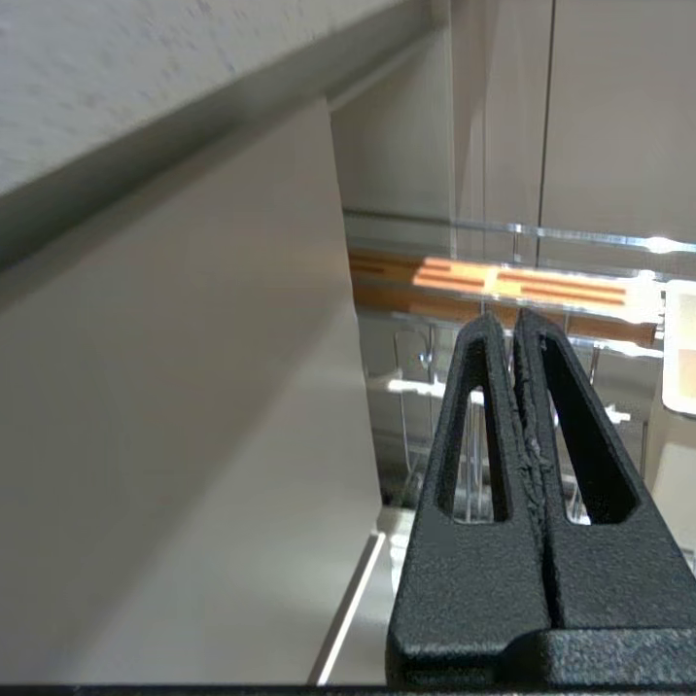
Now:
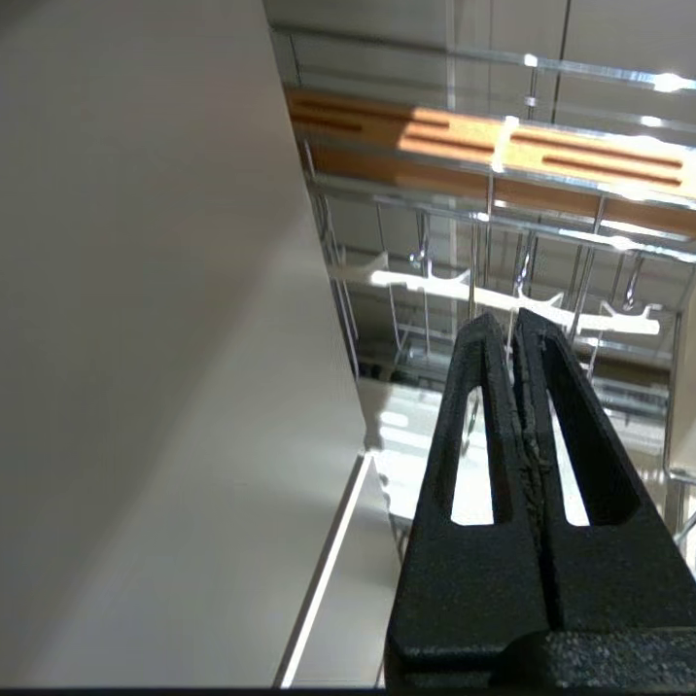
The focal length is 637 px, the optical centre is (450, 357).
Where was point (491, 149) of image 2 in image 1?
[482, 283]
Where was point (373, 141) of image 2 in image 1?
[393, 279]
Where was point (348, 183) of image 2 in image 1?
[373, 310]
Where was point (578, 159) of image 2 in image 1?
[548, 289]
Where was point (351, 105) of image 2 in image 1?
[379, 256]
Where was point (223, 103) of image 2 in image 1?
[312, 219]
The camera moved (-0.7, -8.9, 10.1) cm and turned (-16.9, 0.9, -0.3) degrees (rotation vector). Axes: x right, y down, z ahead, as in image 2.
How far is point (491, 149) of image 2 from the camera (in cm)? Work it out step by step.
Same point in image 1: (482, 283)
Lens distortion: small
Without the rotation = (482, 283) rotated by (16.9, -0.9, 0.3) degrees = (475, 80)
Disparity in y = 80 - 149 = -69 px
Pixels from centre = 80 - 357 = -277 px
Depth = (focal length * move down - pixels from centre * move ahead) / disparity = (637 * (-8.9) - (-277) * 10.1) / (-69) = (-5669.3 - (-2797.7)) / (-69) = -2871.6 / (-69) = 41.6 cm
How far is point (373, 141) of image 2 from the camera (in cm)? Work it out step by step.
Same point in image 1: (393, 279)
Lens distortion: small
Without the rotation = (393, 279) rotated by (16.9, -0.9, 0.3) degrees = (378, 74)
Disparity in y = 74 - 141 = -67 px
Pixels from centre = 74 - 357 = -283 px
Depth = (focal length * move down - pixels from centre * move ahead) / disparity = (637 * (-8.9) - (-283) * 10.1) / (-67) = (-5669.3 - (-2858.3)) / (-67) = -2811 / (-67) = 42.0 cm
